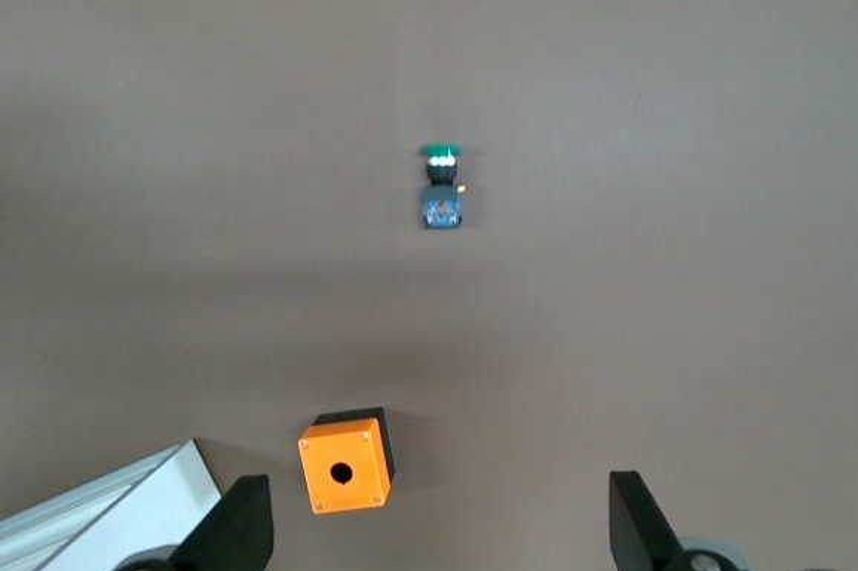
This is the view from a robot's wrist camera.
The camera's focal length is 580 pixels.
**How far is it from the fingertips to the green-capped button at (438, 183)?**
415 mm

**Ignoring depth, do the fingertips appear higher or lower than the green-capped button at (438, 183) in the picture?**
lower

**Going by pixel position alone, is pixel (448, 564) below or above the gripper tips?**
below

